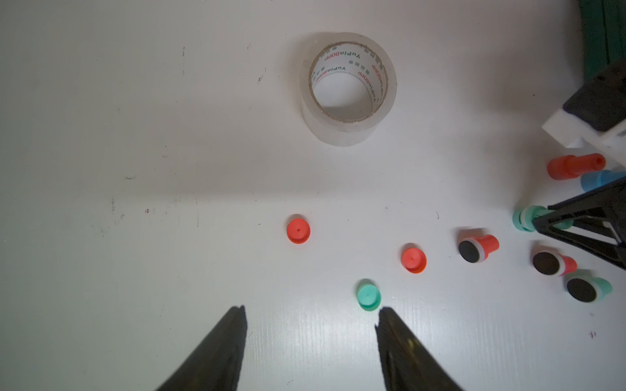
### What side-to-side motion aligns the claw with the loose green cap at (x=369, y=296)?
Roughly 2.5 inches right for the loose green cap at (x=369, y=296).

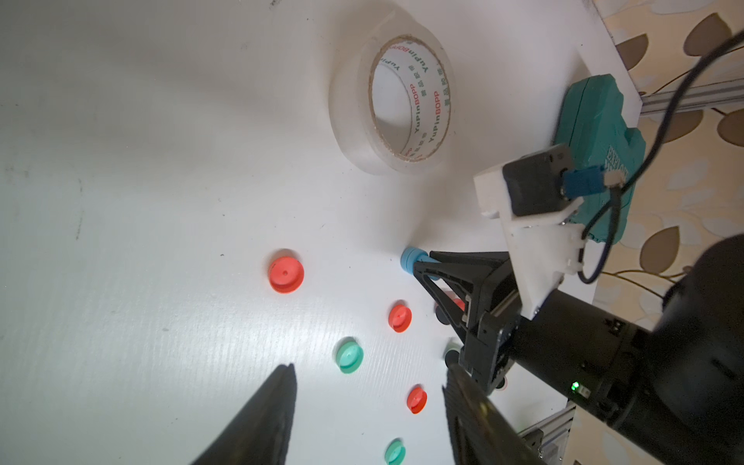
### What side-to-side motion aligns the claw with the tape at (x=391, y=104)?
Roughly 0.7 inches right for the tape at (x=391, y=104).

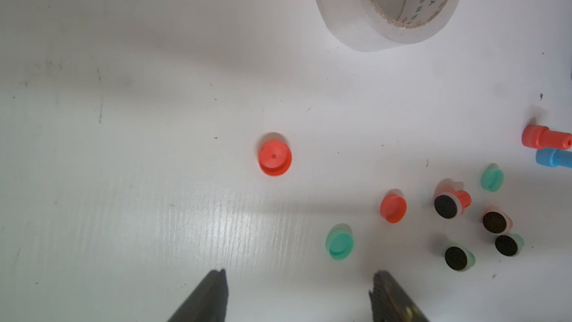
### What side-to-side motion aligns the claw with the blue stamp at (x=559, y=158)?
Roughly 12.3 inches right for the blue stamp at (x=559, y=158).

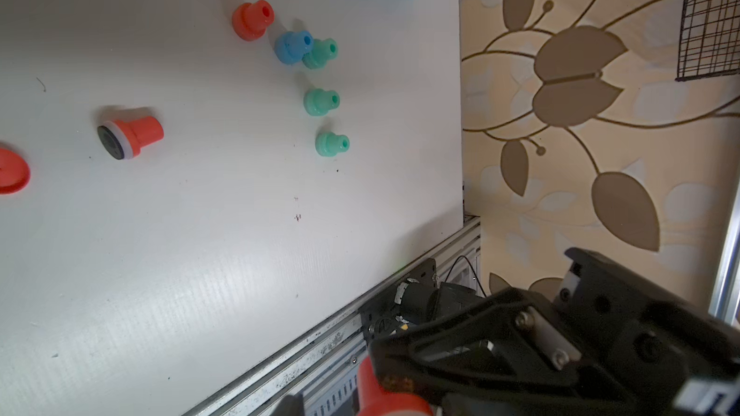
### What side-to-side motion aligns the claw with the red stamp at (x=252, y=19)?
Roughly 4.1 inches left for the red stamp at (x=252, y=19).

